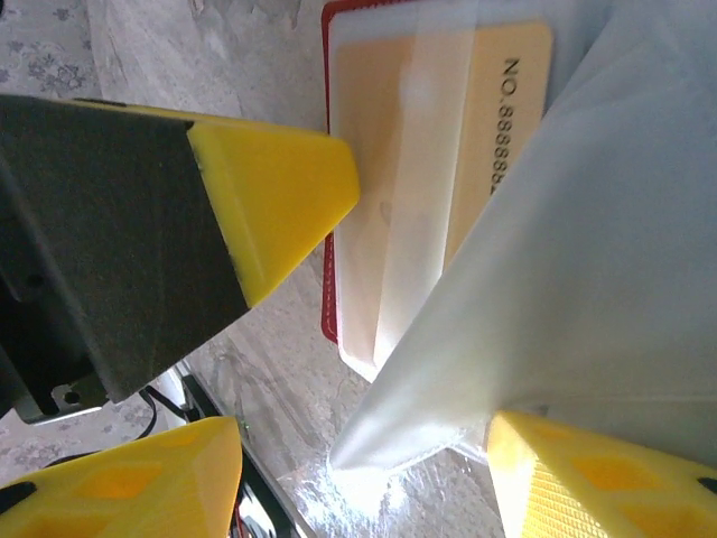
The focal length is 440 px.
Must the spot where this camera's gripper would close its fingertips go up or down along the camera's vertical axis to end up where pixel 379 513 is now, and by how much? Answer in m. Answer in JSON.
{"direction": "down", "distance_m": 0.064}

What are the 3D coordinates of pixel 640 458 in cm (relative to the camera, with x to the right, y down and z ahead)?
(4.5, 3.0, 6.9)

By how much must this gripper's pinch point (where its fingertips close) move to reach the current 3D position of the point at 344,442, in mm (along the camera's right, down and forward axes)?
(-5, 9, 18)

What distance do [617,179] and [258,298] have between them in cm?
6.5

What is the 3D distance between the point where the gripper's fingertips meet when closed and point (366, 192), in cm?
5.6

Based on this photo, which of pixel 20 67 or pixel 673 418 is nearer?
pixel 673 418

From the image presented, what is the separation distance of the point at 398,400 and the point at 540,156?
57 mm

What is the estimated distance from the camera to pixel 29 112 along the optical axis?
69 millimetres

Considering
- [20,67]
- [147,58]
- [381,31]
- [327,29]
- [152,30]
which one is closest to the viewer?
[381,31]

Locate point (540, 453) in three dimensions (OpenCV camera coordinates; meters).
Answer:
(0.030, 0.030, 0.071)

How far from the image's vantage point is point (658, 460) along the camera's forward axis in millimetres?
68

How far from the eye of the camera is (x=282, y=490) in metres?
0.278

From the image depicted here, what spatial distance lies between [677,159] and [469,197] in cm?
3.3

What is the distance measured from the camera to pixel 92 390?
0.303 ft

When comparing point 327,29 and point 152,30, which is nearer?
point 327,29

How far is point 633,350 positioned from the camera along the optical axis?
71mm

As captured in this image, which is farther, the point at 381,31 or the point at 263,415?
the point at 263,415

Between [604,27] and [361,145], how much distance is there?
53mm

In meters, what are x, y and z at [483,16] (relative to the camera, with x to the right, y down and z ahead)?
(0.021, -0.044, 0.075)

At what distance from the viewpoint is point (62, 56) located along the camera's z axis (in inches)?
17.91

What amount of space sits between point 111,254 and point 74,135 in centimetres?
2.1

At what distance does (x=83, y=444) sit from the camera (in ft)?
1.976

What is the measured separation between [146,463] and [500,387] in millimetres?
66

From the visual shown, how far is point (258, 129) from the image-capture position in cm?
8.2

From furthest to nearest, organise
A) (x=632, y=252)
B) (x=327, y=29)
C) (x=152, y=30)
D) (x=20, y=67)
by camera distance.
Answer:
(x=20, y=67), (x=152, y=30), (x=327, y=29), (x=632, y=252)

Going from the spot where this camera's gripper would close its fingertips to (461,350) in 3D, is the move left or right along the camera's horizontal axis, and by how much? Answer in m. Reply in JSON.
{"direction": "right", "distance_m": 0.019}

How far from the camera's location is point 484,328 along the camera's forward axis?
8.4 cm
